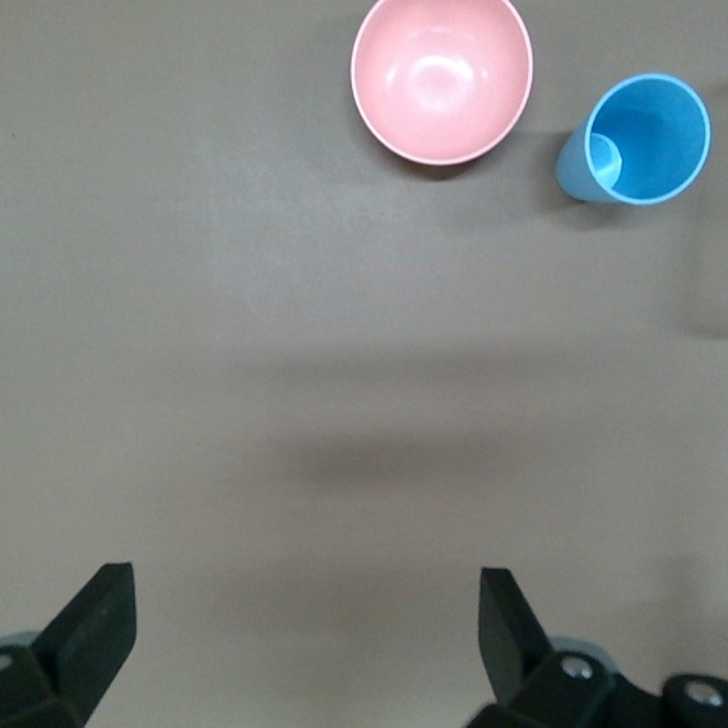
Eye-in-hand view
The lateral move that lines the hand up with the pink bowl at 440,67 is 86 mm to the right.
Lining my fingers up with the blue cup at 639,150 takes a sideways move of 242 mm to the right.
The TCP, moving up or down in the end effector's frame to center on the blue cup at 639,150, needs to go 194 mm up.
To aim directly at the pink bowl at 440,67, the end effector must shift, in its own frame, up.
